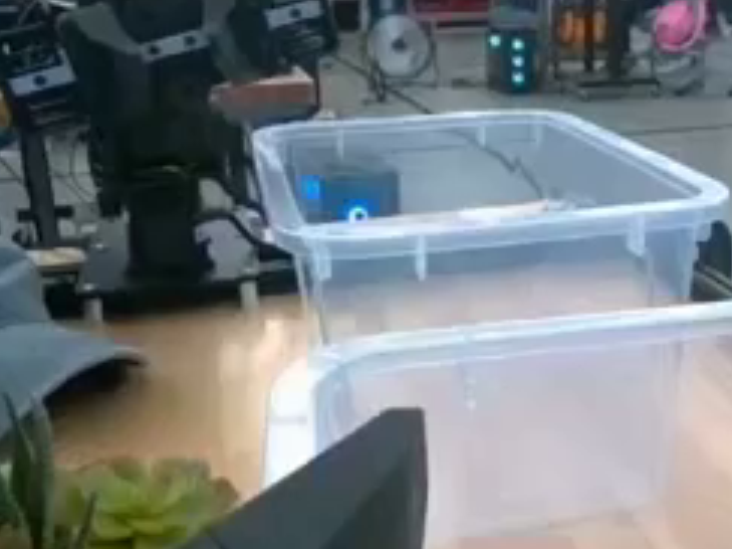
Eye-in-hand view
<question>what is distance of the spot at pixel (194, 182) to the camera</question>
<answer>73.5 cm</answer>
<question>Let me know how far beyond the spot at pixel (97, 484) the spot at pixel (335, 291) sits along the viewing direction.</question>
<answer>5.8 cm</answer>
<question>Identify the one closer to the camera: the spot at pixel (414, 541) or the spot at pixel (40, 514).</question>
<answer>The spot at pixel (414, 541)</answer>
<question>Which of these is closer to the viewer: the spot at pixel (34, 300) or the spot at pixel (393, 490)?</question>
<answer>The spot at pixel (393, 490)</answer>
